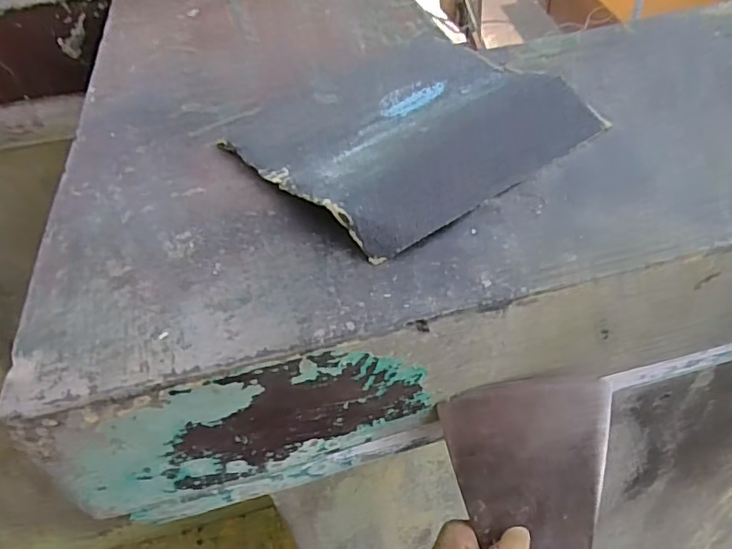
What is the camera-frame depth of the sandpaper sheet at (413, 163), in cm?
27.1
